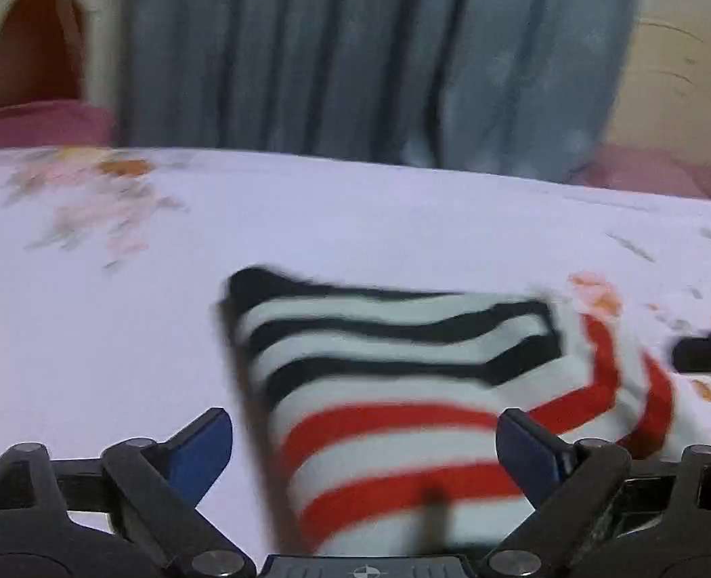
Going straight from pixel <456, 12> to the floral bedsheet at <28, 314> covers 1423 mm.
Of the folded striped garment at <421, 409> and the floral bedsheet at <28, 314>, the shallower in depth is the folded striped garment.
Measured from the camera, pixel <509, 396> is 232 mm away.
Between pixel <267, 141> and pixel <143, 39>, the lens is nearest to pixel <143, 39>.
In camera coordinates, pixel <86, 386> has a depth of 219 mm.
The distance from the camera to pixel <485, 277> is 364 mm.
Seen from the camera, pixel <456, 12> lies at a depth of 1307 mm.
